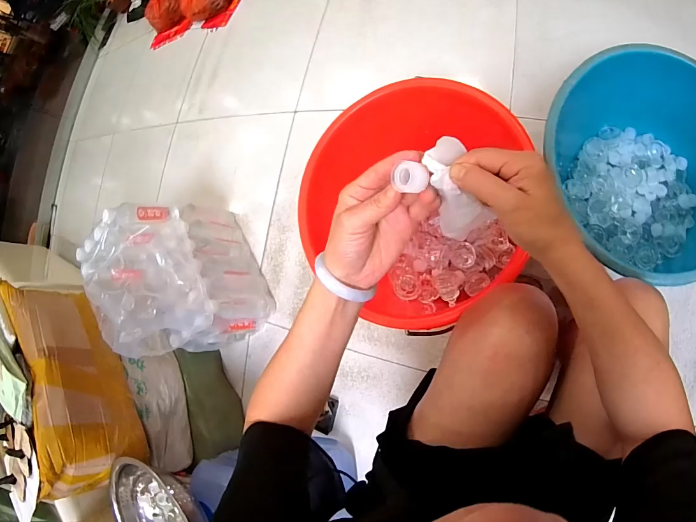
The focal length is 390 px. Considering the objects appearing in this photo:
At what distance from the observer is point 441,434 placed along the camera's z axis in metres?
0.39

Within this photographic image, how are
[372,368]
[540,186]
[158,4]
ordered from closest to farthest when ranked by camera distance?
[540,186], [372,368], [158,4]

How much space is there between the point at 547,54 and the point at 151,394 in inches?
48.85

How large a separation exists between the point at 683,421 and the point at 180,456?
1.00 meters

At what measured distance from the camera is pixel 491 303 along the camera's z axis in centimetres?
37.8

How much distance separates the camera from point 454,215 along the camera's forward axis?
310mm

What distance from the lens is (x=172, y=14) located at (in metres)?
1.31

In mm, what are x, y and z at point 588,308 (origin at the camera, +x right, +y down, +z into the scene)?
(183, 37, 257)

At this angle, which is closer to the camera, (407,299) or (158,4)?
(407,299)

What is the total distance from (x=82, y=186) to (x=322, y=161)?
1.68 metres

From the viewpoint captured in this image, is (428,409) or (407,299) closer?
(428,409)

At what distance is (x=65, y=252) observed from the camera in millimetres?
1658

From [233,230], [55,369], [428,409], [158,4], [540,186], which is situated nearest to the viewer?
[540,186]

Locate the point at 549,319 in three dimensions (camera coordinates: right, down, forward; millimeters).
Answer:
(198, 58, 347)

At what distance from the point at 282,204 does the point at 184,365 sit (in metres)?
0.50

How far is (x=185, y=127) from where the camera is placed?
1246 mm

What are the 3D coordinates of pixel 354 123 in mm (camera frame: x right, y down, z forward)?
(8, -206, 563)

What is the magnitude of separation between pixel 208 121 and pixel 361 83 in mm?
560

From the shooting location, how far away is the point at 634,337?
24.3 centimetres

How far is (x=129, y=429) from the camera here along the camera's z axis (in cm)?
69.5

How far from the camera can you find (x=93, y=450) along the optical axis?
59.7 centimetres

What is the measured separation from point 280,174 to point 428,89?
1.980 feet

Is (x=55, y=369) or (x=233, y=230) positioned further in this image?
(x=233, y=230)
